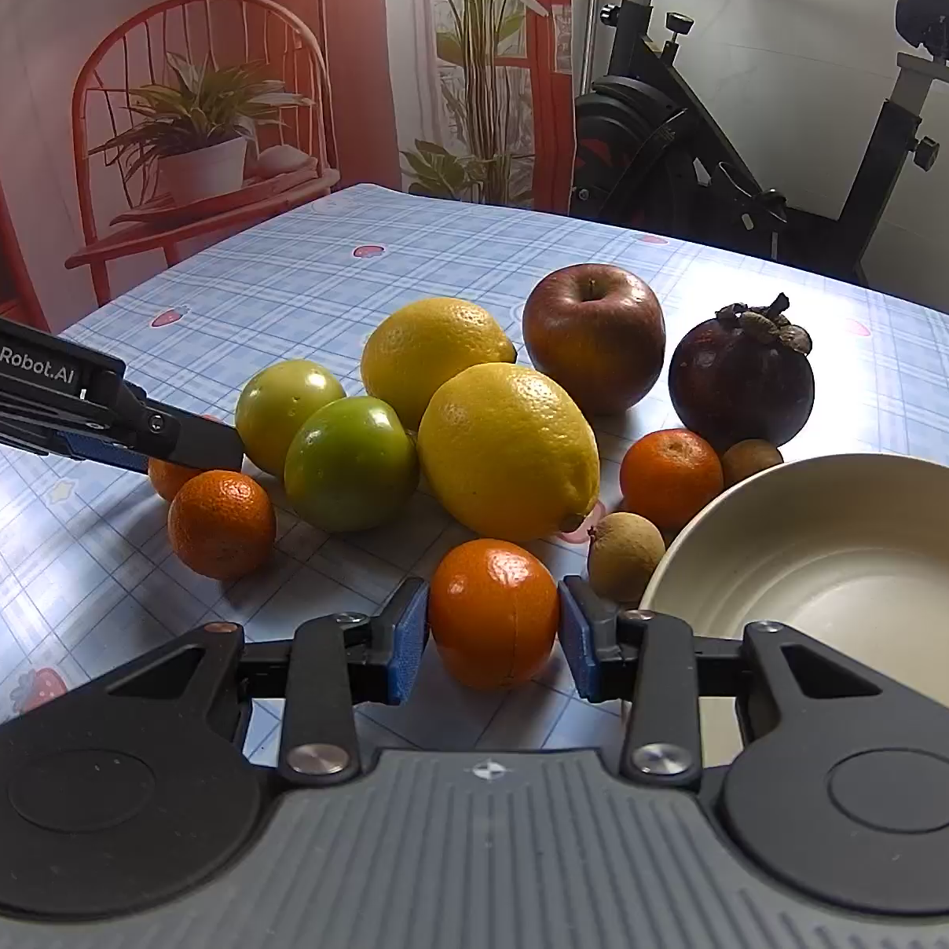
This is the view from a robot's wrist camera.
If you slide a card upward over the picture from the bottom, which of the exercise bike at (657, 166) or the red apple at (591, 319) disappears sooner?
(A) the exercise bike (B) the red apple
B
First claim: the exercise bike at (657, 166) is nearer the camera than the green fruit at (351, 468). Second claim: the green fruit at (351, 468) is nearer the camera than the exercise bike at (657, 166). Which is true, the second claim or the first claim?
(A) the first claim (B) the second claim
B
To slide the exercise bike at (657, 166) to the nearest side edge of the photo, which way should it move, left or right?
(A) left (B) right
B
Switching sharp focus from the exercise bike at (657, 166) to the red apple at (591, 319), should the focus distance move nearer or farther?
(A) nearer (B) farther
A
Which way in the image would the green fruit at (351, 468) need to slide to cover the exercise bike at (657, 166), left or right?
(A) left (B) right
B
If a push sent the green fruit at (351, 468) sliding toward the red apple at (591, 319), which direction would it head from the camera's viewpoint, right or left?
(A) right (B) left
A
